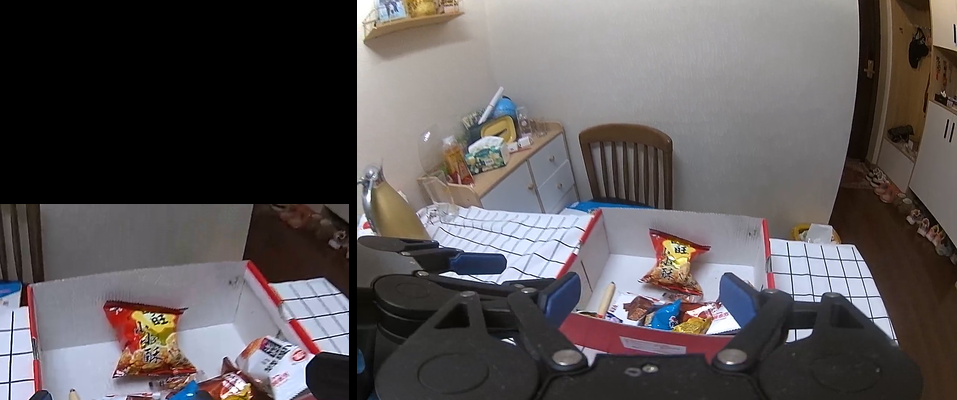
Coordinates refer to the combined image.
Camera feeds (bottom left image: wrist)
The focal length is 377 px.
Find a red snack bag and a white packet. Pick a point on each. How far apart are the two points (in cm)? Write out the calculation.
Red snack bag: pixel (149, 339), depth ≈ 42.1 cm
White packet: pixel (274, 363), depth ≈ 33.0 cm
Gap across the image ≈ 11.3 cm
Depth gap = 42.1 − 33.0 = 9.1 cm
Straight-line distance = √(gap across the image² + depth gap²) = √(11.3² + 9.1²) = 14.5 cm
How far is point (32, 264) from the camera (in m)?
1.087
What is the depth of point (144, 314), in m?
0.440
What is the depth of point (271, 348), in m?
0.356
